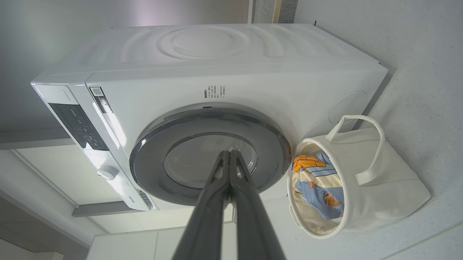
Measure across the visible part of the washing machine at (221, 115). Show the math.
True size ≈ 81.7 cm
Edge pixels: (59, 122), (363, 109)
Size in pixels = √((363 − 59)² + (122 − 109)²) = 304 px
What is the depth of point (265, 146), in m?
0.519
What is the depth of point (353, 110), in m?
0.504
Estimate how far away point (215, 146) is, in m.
0.548
